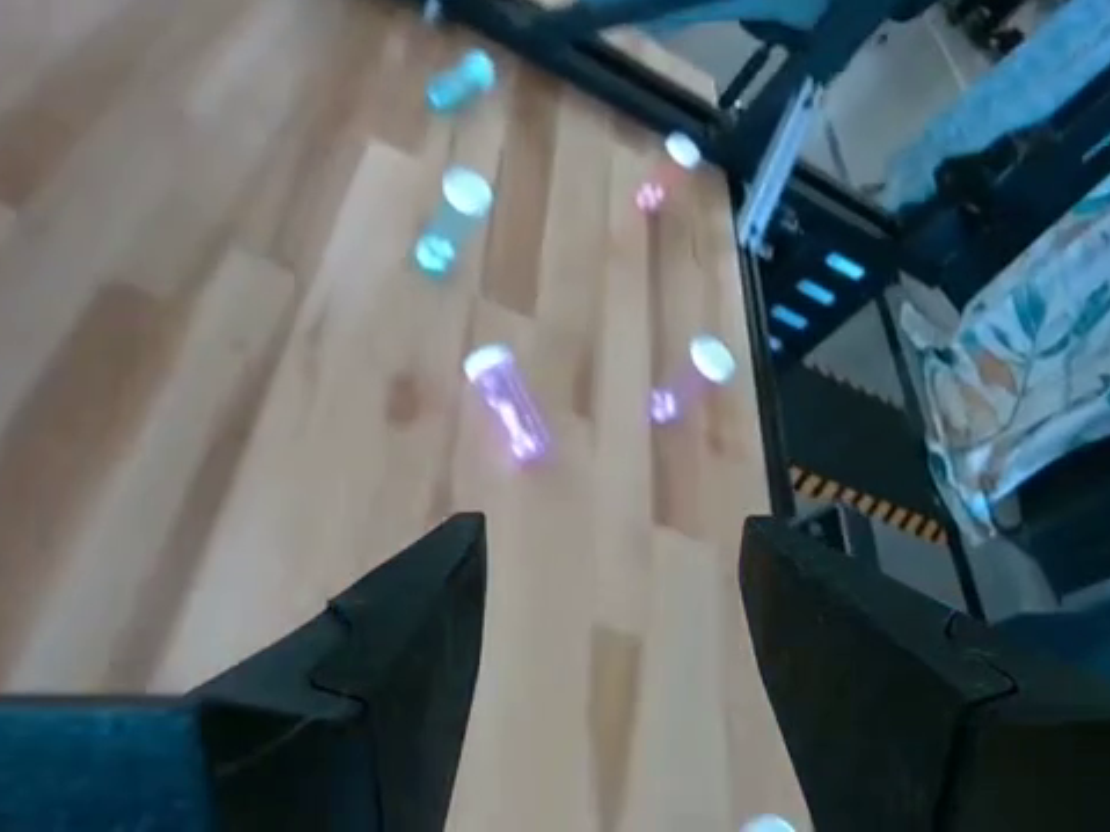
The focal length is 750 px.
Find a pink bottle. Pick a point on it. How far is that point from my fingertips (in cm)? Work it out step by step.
Where the fingertips would meet: pixel (628, 552), depth: about 11.0 cm
Pink bottle: pixel (510, 409), depth: about 43.0 cm
Ahead = object depth - fingertip depth = 43.0 - 11.0 = 32.0 cm
Right of the fingertips: about -3.7 cm
Down from the fingertips: about -2.6 cm
Distance = sqrt(ahead^2 + right^2 + down^2) = sqrt(32.0^2 + (-3.7)^2 + (-2.6)^2) = 32.3 cm
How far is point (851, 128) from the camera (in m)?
3.48
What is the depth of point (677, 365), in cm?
53.0
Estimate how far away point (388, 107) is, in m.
0.52
